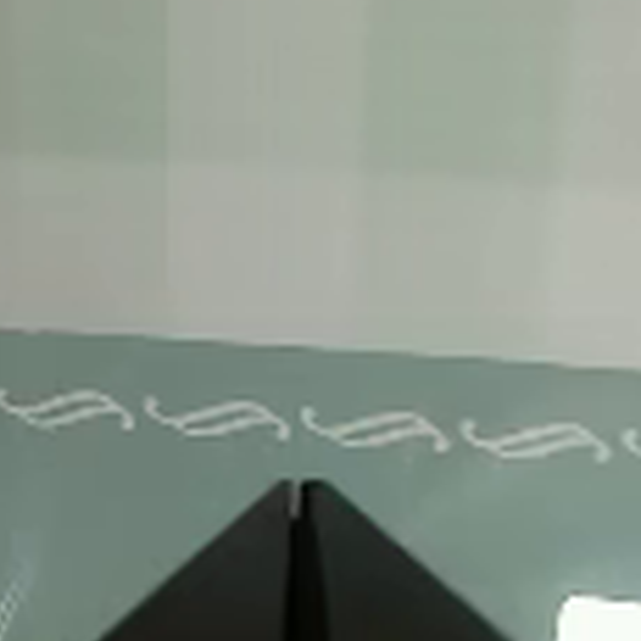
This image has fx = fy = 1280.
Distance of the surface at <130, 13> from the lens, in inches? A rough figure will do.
10 inches
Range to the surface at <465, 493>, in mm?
301 millimeters
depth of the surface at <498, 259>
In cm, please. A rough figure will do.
28 centimeters
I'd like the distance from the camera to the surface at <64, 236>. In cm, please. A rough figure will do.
29 centimeters
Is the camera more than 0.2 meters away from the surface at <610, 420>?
Yes
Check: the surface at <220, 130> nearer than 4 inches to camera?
No
